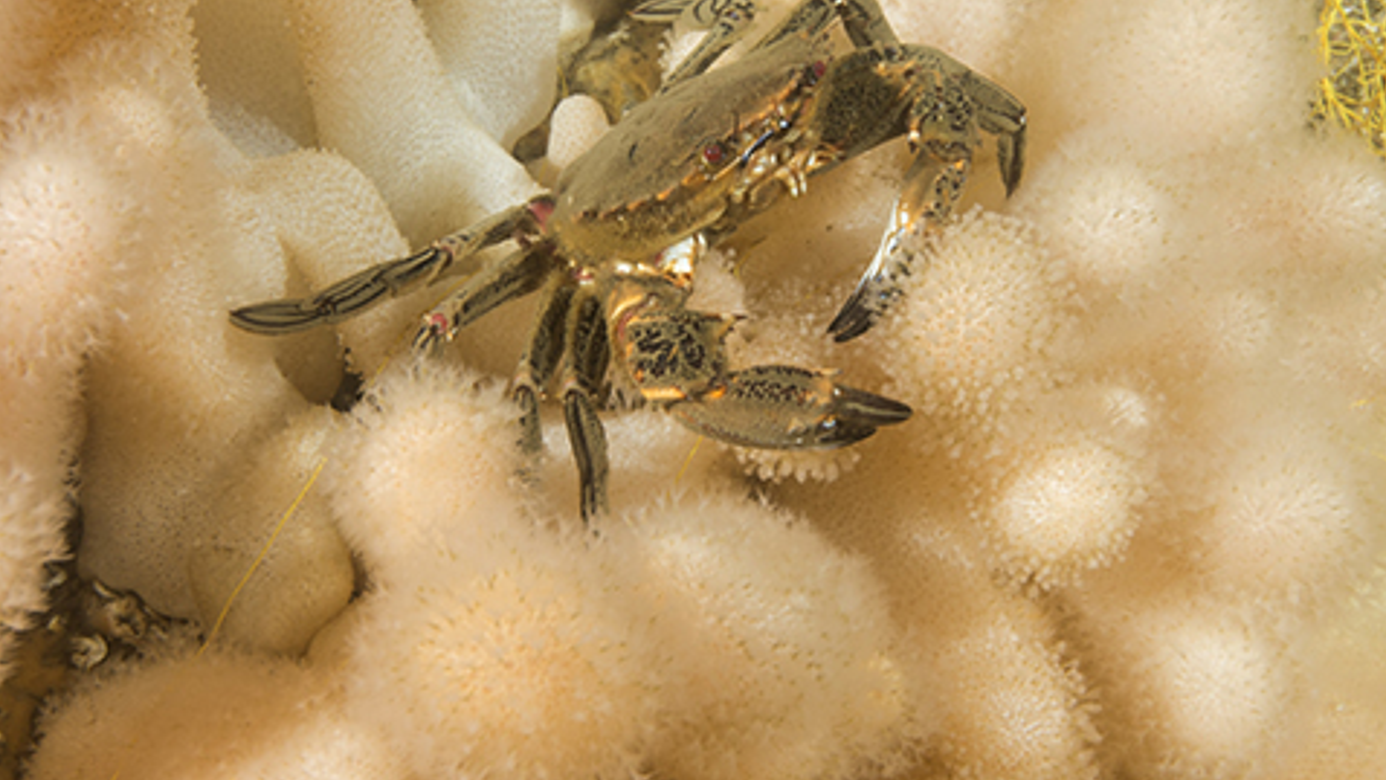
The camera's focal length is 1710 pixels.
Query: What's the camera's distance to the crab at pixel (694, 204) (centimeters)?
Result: Around 26.1 centimeters.
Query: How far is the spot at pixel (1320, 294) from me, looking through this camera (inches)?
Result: It's 10.2 inches away.
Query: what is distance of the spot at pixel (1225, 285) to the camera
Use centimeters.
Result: 24.5 centimeters, roughly.
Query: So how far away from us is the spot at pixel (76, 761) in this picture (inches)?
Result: Estimated at 8.5 inches.
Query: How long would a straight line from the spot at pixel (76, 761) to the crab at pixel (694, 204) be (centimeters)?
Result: Roughly 11.5 centimeters in a straight line.
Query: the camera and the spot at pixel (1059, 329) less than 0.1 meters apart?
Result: no
